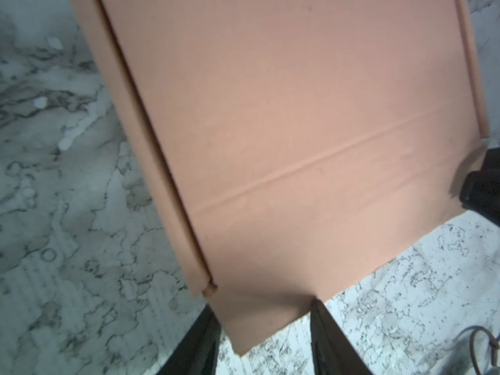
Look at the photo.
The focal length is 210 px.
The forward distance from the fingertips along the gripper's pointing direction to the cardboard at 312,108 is 1.4 centimeters.
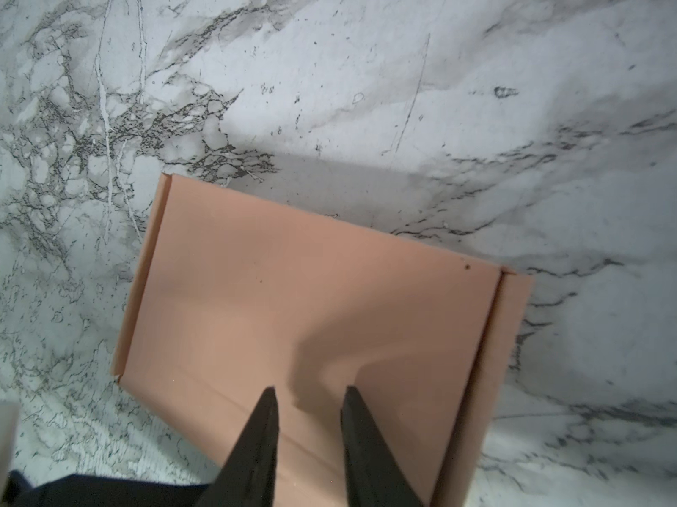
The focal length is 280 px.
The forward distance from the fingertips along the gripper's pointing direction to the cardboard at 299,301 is 3.1 centimeters.
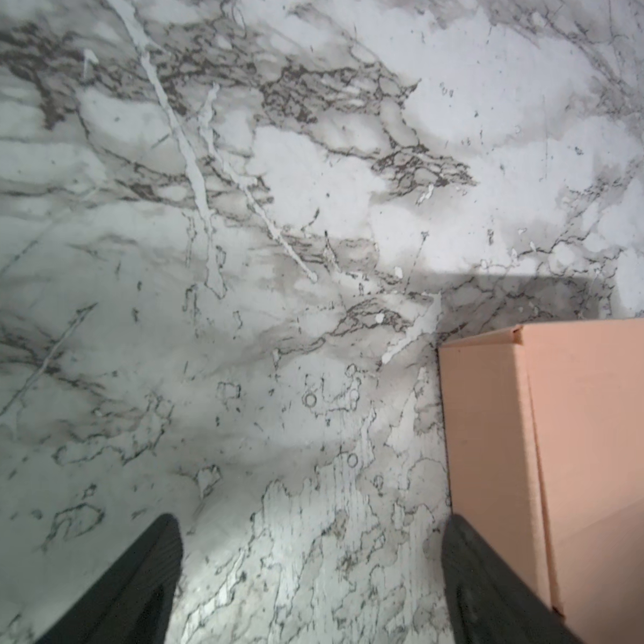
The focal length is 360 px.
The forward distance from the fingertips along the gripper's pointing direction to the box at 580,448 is 4.0 centimeters.
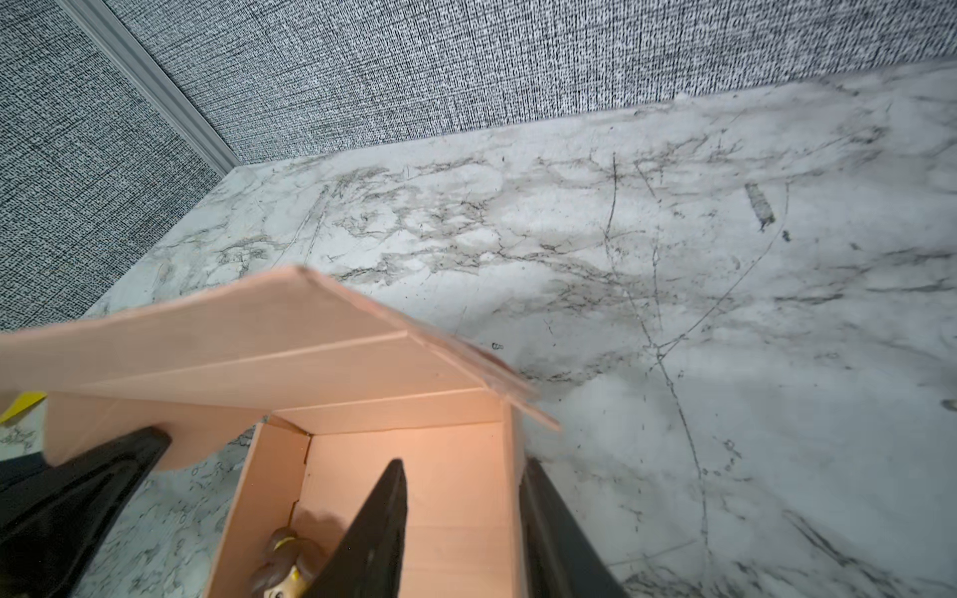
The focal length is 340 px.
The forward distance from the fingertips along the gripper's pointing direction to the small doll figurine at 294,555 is 4.0 centimeters.
